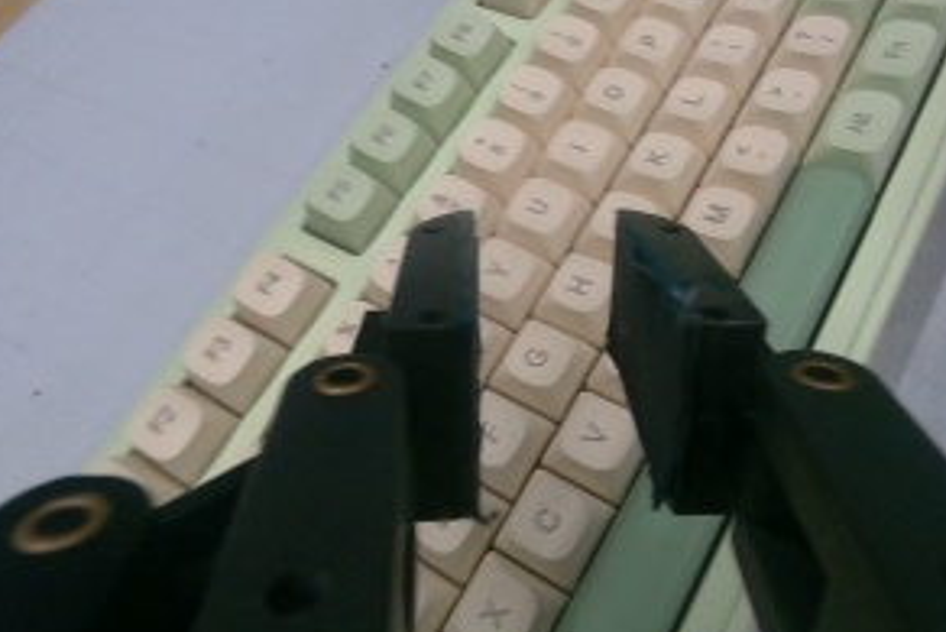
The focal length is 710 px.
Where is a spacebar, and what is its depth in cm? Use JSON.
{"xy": [636, 588], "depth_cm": 12.5}
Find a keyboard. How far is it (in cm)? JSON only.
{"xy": [720, 79], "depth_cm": 17.4}
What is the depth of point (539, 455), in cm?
14.3
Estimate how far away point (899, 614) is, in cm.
5.0
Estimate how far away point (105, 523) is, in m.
0.060
